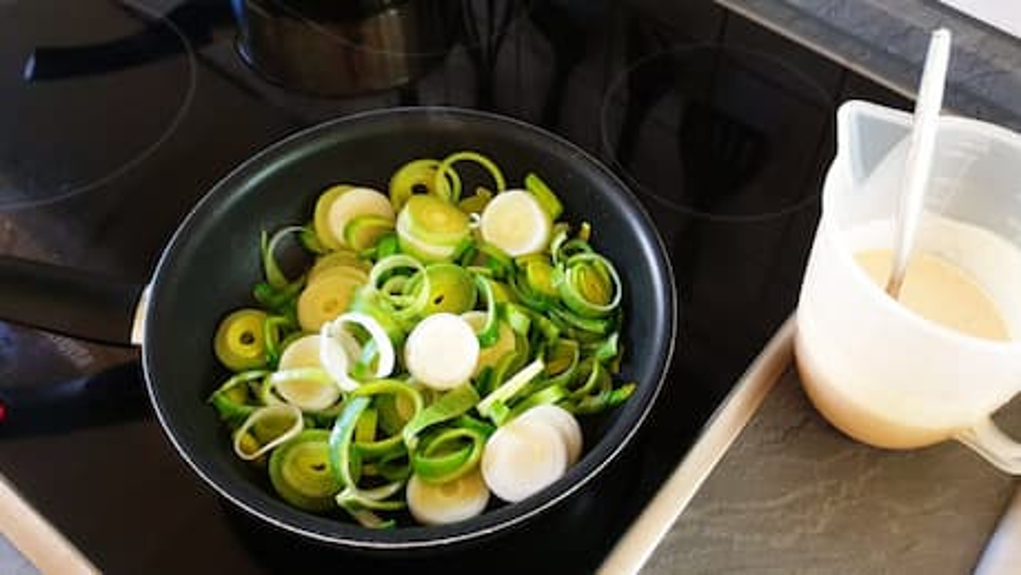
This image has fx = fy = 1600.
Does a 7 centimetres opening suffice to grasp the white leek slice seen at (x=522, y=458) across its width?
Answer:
yes
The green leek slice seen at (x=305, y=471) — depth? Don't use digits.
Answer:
seventy-four centimetres
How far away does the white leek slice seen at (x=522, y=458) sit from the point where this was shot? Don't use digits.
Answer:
seventy-two centimetres
